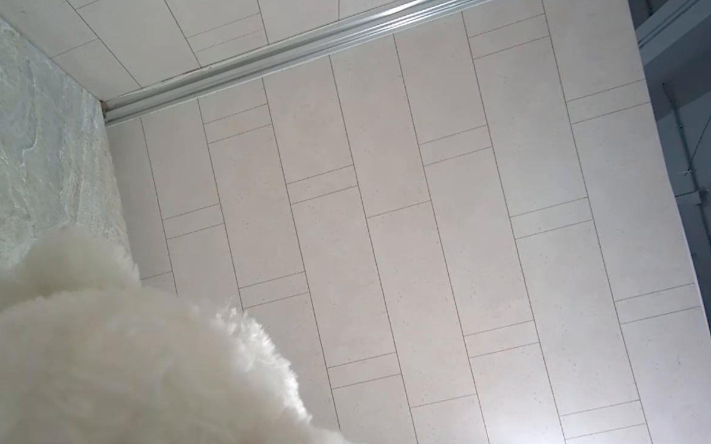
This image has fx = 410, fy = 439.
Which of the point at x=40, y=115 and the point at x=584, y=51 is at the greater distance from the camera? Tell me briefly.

The point at x=584, y=51 is further.

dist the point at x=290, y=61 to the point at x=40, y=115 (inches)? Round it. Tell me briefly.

Straight line: 17 in.

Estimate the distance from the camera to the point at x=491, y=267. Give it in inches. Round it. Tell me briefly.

The camera is 31 in from the point at x=491, y=267.

